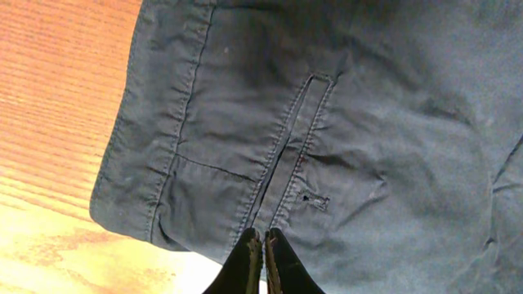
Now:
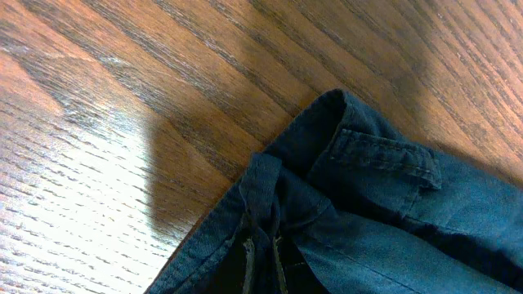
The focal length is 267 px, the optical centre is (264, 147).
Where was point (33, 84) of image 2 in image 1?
out of view
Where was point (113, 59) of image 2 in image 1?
out of view
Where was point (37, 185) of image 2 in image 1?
out of view
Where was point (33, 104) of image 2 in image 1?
out of view
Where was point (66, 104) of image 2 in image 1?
out of view
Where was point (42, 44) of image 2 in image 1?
out of view
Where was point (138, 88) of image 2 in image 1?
out of view
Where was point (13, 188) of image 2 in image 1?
out of view
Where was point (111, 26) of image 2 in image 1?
out of view
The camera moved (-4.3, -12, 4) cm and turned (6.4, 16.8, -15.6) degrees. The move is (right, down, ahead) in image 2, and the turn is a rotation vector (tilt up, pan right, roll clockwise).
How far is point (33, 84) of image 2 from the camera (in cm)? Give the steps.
Same point in image 1: out of view, so can't triangulate
Depth by eye ≈ 7.7 cm
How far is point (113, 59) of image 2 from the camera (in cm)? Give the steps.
Same point in image 1: out of view, so can't triangulate
Depth by eye ≈ 8.0 cm
